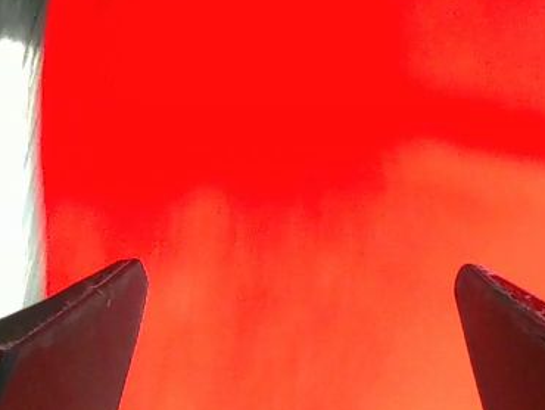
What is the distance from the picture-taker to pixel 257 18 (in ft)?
0.564

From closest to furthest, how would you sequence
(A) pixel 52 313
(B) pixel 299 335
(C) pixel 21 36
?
(A) pixel 52 313 → (C) pixel 21 36 → (B) pixel 299 335

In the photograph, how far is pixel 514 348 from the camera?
0.352ft

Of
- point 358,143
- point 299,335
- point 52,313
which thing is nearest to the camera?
point 52,313

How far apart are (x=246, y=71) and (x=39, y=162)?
0.069m

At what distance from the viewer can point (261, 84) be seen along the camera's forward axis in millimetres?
180

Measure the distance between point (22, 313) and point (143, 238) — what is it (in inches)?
3.51

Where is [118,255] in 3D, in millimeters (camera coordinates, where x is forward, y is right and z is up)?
(194, -51, -17)

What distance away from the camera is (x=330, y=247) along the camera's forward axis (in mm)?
206

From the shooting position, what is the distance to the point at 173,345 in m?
0.212

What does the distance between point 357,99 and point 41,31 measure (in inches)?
3.79

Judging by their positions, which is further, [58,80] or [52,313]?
[58,80]

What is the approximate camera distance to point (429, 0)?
17.7cm

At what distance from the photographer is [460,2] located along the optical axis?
179 mm

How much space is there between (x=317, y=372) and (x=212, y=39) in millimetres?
133

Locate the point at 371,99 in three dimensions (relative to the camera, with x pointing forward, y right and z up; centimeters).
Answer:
(18.7, 3.3, 3.5)

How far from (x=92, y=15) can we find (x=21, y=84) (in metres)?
0.029

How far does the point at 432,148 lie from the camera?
19.7 cm

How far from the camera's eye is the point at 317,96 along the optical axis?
0.184 metres

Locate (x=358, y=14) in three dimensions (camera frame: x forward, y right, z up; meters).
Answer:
(0.176, 0.027, 0.059)

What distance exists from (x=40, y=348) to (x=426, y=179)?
14.6cm

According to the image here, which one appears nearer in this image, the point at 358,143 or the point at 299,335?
the point at 358,143

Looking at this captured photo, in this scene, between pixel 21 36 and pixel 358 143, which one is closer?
pixel 21 36
